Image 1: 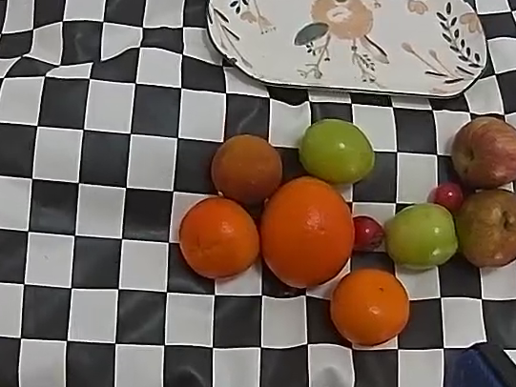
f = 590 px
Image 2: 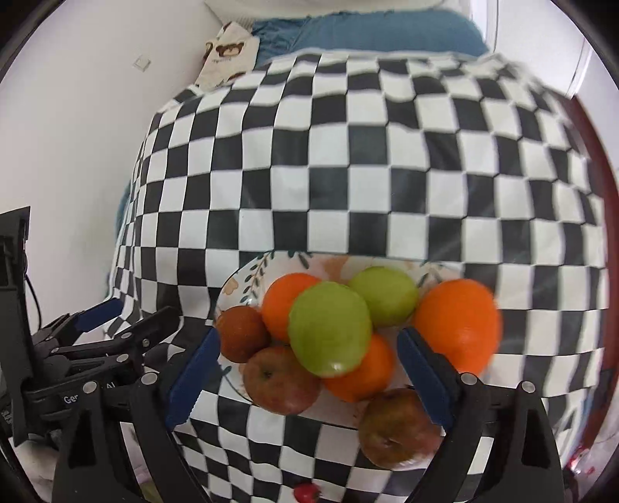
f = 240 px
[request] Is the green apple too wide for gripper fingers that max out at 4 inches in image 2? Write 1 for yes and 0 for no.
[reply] 0
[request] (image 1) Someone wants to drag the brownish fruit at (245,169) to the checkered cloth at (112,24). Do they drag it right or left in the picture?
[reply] left
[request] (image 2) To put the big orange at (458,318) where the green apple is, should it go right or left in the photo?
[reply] left
